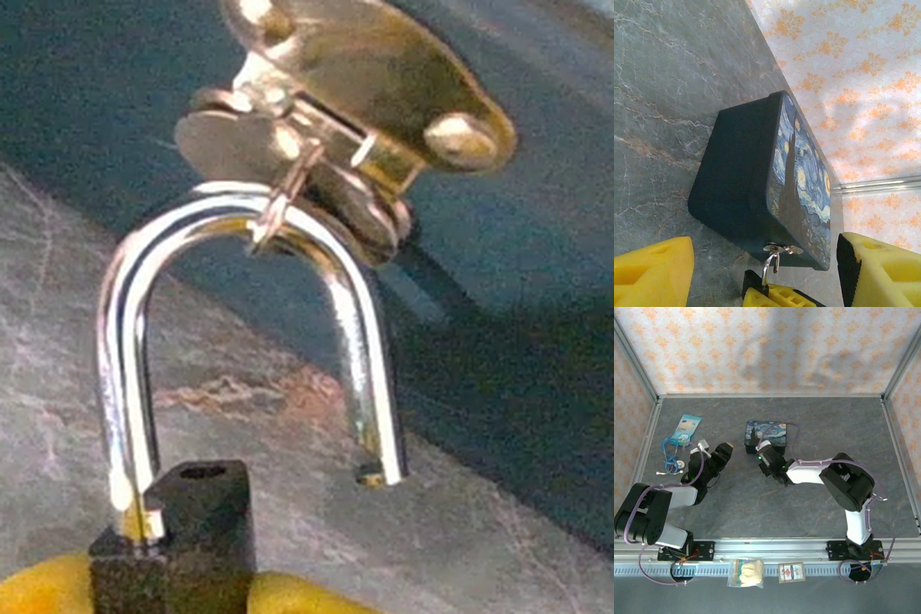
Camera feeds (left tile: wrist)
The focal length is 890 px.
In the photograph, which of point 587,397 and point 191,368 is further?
point 191,368

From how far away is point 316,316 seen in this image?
0.109 metres

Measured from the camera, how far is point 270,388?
120 millimetres

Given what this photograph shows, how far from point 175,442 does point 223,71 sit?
0.058 metres

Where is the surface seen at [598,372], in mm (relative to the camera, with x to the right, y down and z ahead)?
(26, 6, 83)

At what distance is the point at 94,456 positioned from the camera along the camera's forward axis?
11.1 centimetres

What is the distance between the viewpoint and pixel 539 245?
6.9cm

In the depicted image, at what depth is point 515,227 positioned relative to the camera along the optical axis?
2.71 inches

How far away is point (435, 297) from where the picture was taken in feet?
0.284

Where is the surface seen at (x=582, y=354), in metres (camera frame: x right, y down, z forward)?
(0.024, 0.004, 0.082)

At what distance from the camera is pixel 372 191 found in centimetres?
7.2

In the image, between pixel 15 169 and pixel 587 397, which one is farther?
pixel 15 169

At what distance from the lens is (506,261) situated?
74 mm

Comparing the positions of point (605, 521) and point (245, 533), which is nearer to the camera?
point (245, 533)

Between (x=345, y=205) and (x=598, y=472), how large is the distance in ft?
0.162

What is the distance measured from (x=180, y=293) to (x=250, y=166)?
0.045 meters

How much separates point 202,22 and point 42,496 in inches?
2.63

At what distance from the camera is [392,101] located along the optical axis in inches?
2.46

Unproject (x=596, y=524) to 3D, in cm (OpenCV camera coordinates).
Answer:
(3.6, 2.8, 11.9)

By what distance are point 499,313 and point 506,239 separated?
0.013 metres
